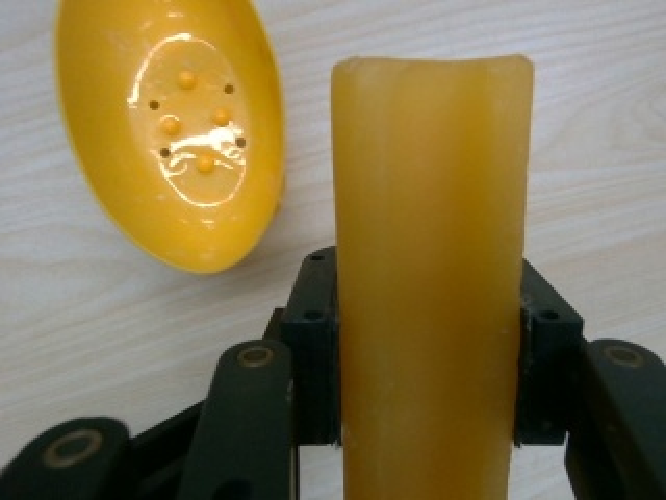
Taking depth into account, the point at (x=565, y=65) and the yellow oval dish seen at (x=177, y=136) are 8.0 in apart.
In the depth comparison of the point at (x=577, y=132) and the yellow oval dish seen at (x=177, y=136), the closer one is the yellow oval dish seen at (x=177, y=136).
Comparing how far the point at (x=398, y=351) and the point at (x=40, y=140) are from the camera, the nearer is the point at (x=398, y=351).
